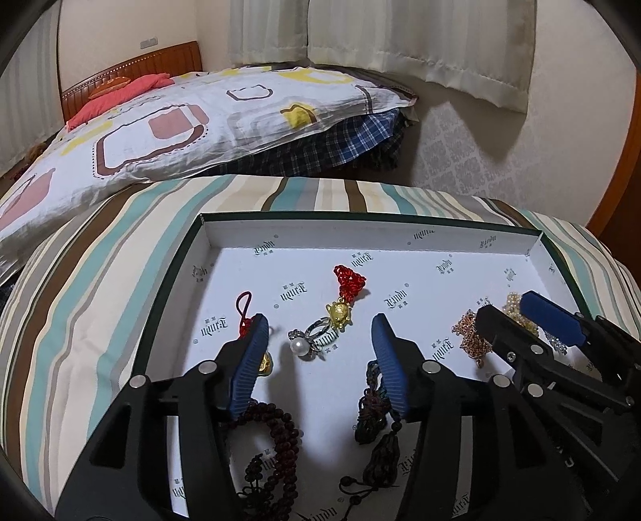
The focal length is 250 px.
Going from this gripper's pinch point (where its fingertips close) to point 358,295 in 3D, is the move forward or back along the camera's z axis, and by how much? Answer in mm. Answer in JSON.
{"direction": "forward", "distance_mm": 39}

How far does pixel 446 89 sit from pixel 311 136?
48.8 centimetres

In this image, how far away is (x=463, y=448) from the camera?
0.308ft

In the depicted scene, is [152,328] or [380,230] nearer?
[152,328]

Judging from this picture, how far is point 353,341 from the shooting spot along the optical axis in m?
0.147

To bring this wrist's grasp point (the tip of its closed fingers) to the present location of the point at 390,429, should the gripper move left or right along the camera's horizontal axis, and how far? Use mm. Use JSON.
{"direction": "right", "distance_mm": 38}

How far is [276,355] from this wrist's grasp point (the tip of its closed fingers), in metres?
0.036

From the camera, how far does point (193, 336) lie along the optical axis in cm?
14.1

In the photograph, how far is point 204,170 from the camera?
40.3 cm

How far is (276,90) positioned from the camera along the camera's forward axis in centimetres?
54.0

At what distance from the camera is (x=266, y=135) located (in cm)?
46.7

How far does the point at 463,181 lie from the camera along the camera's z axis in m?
0.731

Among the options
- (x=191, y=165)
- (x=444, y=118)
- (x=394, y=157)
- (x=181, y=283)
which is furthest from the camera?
(x=394, y=157)

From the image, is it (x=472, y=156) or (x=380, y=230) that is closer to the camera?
(x=380, y=230)

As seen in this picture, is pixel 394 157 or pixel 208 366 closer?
pixel 208 366

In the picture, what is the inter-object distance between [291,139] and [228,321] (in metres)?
0.468

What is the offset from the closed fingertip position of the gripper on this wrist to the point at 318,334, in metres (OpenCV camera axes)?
(-0.001, 0.012, 0.018)

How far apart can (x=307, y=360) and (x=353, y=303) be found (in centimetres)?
5.0

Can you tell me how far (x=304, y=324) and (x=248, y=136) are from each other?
436mm

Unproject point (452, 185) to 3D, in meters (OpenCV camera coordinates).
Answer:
(0.477, -0.264, 0.775)

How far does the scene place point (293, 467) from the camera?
0.292ft

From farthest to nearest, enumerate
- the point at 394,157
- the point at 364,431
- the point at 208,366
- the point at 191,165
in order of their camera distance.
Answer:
the point at 394,157 → the point at 191,165 → the point at 364,431 → the point at 208,366

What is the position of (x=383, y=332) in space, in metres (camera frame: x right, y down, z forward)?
(0.027, 0.032, 0.103)

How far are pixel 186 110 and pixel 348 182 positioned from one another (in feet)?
1.462

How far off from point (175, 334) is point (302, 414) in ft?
0.300

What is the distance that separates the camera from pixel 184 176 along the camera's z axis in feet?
1.248

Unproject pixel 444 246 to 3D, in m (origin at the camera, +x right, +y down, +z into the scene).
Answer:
(0.108, -0.011, 0.197)
